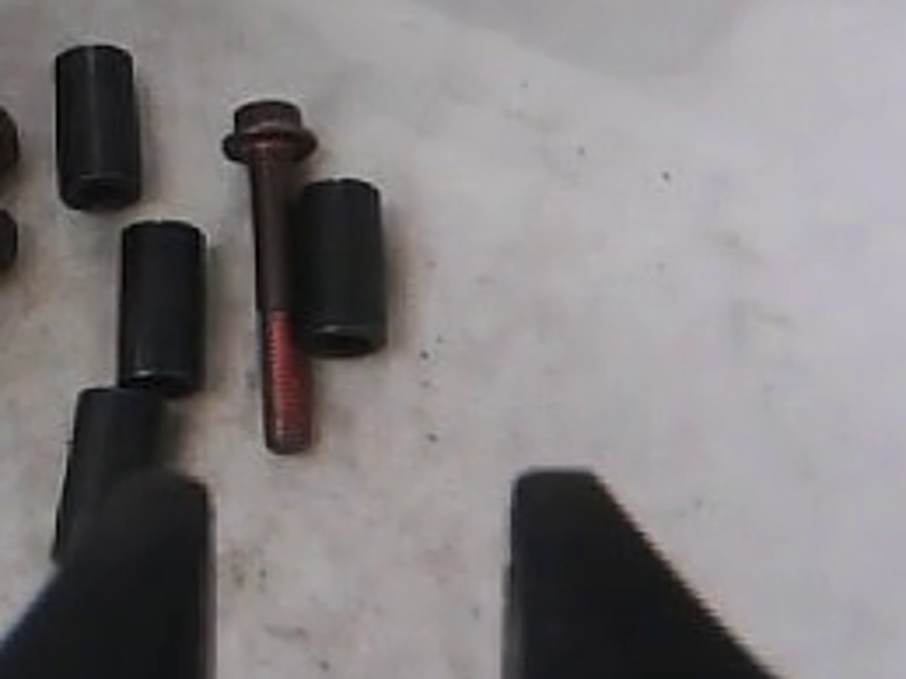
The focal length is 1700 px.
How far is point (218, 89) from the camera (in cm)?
38.8
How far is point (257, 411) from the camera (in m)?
0.353
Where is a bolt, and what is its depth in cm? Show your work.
Pixel: (271, 141)
Endpoints: (271, 103), (271, 449)
Apparent size = 449 - 103 = 346 px
Physical size: about 7.3 cm
Depth = focal length * physical size / apparent size = 1700 * 7.3 / 346 = 35.9 cm
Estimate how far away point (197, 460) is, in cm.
35.1
